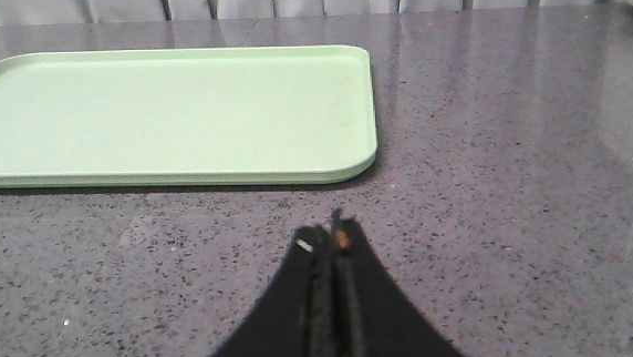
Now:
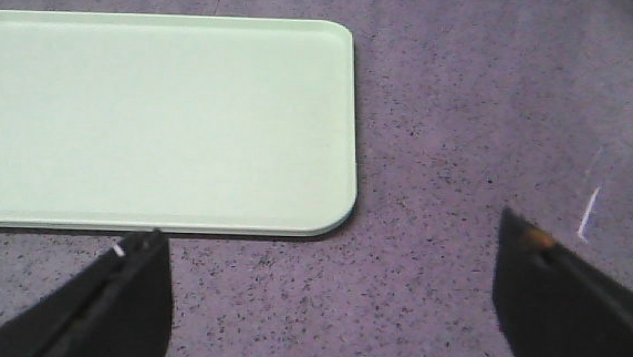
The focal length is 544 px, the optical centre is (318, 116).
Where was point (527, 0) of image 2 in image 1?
[538, 32]
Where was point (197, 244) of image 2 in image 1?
[213, 195]
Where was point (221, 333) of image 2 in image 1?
[236, 257]
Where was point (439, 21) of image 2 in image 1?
[454, 47]
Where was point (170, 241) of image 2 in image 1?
[186, 194]
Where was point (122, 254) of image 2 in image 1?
on the gripper
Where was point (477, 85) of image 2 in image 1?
[496, 84]
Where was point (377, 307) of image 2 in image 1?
[405, 234]
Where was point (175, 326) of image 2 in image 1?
[186, 254]
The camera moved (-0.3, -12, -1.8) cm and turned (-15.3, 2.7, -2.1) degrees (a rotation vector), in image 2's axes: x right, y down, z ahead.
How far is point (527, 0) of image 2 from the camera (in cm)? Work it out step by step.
Same point in image 1: (538, 32)
Lens distortion: small
With the camera's turn undone = (538, 32) rotated by (15.3, -2.7, 2.1) degrees = (530, -115)
Disparity in y = -115 - 0 = -115 px
Pixels from centre = -115 - 116 = -231 px
Depth = (focal length · move down - pixels from centre · move ahead) / disparity = (544 · (-12) - (-231) · (-1.8)) / (-115) = (-6528 - 415.8) / (-115) = -6943.8 / (-115) = 60.4 cm
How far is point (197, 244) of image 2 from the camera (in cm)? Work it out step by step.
Same point in image 1: (213, 195)
Lens distortion: small
With the camera's turn undone = (213, 195) rotated by (15.3, -2.7, 2.1) degrees = (186, 44)
Disparity in y = 44 - 244 = -200 px
Pixels from centre = 44 - 116 = -72 px
Depth = (focal length · move down - pixels from centre · move ahead) / disparity = (544 · (-12) - (-72) · (-1.8)) / (-200) = (-6528 - 129.6) / (-200) = -6657.6 / (-200) = 33.3 cm
